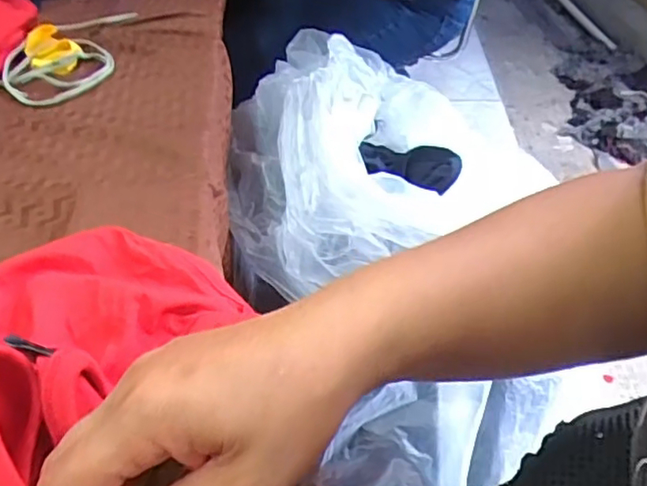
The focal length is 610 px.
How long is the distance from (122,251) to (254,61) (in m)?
0.717

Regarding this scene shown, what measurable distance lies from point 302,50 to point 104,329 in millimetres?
702

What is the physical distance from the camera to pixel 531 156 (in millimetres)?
1663

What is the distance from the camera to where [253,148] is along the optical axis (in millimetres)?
756

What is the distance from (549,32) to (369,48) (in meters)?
1.589

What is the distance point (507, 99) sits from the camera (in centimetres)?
186.8

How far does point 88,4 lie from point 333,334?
2.306 feet

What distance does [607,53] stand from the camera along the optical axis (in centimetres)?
208.6

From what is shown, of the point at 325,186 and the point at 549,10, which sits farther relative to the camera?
the point at 549,10

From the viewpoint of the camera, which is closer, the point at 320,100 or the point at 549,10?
the point at 320,100

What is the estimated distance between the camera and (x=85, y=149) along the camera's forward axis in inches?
20.79

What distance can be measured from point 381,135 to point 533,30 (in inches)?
66.83

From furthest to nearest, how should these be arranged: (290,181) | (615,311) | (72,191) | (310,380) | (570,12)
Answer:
(570,12) > (290,181) > (72,191) > (615,311) > (310,380)

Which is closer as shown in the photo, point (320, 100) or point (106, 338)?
point (106, 338)

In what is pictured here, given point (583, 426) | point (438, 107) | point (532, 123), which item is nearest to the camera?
point (583, 426)

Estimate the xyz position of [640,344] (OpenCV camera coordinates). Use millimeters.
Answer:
(155, 50, 302)

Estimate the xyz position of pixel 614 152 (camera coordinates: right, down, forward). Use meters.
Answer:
(0.780, -0.244, 1.649)

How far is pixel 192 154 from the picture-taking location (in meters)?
0.523

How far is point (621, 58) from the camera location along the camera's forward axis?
2045 mm

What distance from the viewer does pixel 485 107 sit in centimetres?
181.2

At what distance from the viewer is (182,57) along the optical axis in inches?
26.12

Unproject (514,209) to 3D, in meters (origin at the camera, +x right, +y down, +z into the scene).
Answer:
(0.091, -0.016, 0.293)

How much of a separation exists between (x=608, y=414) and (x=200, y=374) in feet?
0.740
